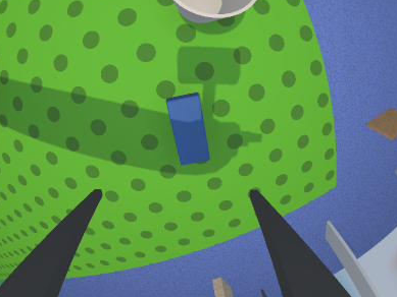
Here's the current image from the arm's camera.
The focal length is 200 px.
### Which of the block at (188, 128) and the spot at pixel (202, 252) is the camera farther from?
the spot at pixel (202, 252)

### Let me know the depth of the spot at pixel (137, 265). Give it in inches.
15.8 in

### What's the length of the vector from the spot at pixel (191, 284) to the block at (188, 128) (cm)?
261.0 cm

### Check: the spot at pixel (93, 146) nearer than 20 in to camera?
yes

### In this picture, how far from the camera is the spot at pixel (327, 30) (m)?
1.040 m

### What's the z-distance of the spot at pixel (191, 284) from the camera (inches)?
84.7 in

